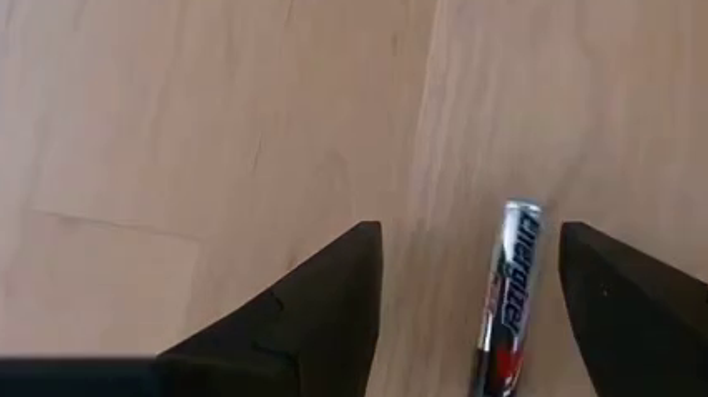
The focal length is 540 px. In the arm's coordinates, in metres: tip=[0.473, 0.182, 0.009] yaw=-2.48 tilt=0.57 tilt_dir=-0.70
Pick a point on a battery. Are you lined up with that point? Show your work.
Battery: pixel (514, 266)
Spot straight below the gripper: (485, 244)
Offset right in the image: about 0.006 m
Offset up in the image: about -0.004 m
Image right, in the arm's axes = (cos(yaw), sin(yaw)) = (cos(-2.48), sin(-2.48)) = (-0.789, -0.614)
Image up, in the arm's axes = (-sin(yaw), cos(yaw)) = (0.614, -0.789)
Move = offset right * image right + offset up * image up = 0.006 * (-0.789, -0.614) + (-0.004) * (0.614, -0.789) = (-0.007, -0.001) m
New position = tip + move = (0.473, 0.182) + (-0.007, -0.001) = (0.466, 0.181) m
Length of the move = sqrt((-0.007)^2 + (-0.001)^2) = 0.007 m
Lined up (within 0.02 m)? 0.007 < 0.02, so yes
